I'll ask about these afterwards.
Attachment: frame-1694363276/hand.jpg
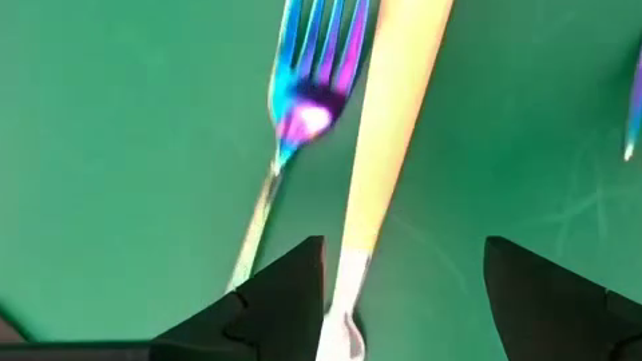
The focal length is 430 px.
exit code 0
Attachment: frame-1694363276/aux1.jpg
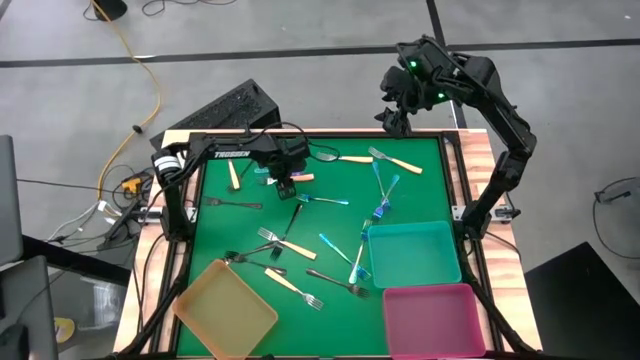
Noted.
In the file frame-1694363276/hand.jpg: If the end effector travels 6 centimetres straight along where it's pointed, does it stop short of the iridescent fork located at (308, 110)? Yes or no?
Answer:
No
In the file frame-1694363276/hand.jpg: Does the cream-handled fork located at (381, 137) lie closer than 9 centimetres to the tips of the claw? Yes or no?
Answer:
Yes
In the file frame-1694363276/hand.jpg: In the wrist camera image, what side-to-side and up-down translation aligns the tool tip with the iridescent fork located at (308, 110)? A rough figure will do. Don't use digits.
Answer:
Three centimetres to the left and three centimetres up
